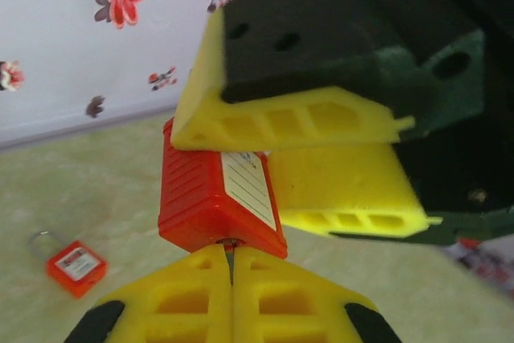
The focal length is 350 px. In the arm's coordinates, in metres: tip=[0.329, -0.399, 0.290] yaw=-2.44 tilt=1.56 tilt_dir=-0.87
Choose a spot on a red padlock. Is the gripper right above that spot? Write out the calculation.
Red padlock: pixel (216, 194)
Spot straight below the gripper: (233, 243)
Error right in the image ≈ -0.009 m
Error up in the image ≈ 0.001 m
Image right, in the arm's axes = (cos(yaw), sin(yaw)) = (cos(-2.44), sin(-2.44)) = (-0.764, -0.645)
Image up, in the arm's axes = (-sin(yaw), cos(yaw)) = (0.645, -0.764)
Move = error right × image right + error up × image up = -0.009 × (-0.764, -0.645) + 0.001 × (0.645, -0.764) = (0.008, 0.005) m
Target = tip + move = (0.329, -0.399) + (0.008, 0.005) = (0.337, -0.394) m
Distance to move = √(0.008² + 0.005²) = 0.009 m
Lined up (within 0.02 m)? 0.009 < 0.02, so yes
